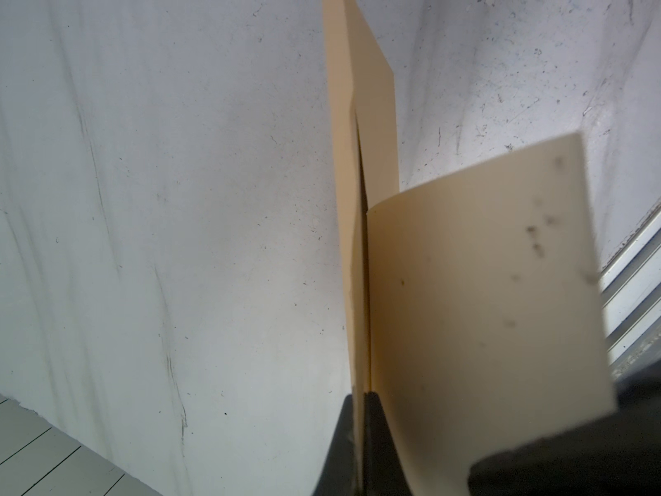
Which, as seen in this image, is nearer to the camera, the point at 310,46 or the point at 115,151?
the point at 310,46

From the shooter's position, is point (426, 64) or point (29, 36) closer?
point (426, 64)

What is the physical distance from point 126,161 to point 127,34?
0.328 feet

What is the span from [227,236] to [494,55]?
0.261m

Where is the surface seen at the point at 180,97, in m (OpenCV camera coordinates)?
(-0.129, -0.122, 0.252)

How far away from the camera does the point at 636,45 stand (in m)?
0.172

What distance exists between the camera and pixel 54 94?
0.278 meters

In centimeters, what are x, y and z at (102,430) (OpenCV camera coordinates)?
(-29.7, 22.4, 38.7)

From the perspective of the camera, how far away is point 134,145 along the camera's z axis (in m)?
0.273

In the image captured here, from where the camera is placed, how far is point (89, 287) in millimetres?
329

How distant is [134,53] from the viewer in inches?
9.87

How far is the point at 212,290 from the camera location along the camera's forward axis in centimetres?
29.4

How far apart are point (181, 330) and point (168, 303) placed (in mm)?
31

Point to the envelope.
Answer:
[375,107]

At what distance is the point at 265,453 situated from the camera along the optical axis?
33.4 cm

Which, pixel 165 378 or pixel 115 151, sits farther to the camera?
pixel 165 378

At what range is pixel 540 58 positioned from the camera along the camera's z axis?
186 millimetres

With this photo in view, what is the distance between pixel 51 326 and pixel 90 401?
0.101 metres
